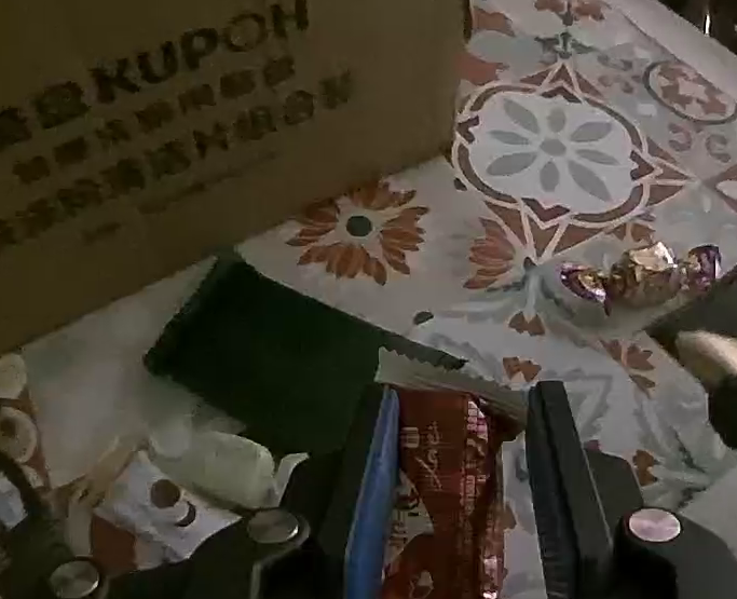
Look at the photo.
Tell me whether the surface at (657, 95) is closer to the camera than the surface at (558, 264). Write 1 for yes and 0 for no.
0

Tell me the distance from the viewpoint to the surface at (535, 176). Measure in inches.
10

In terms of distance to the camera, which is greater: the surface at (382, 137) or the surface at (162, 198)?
surface at (382, 137)

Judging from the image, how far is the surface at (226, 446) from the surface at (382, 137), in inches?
5

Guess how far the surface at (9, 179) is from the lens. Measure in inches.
7

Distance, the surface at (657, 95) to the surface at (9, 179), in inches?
11

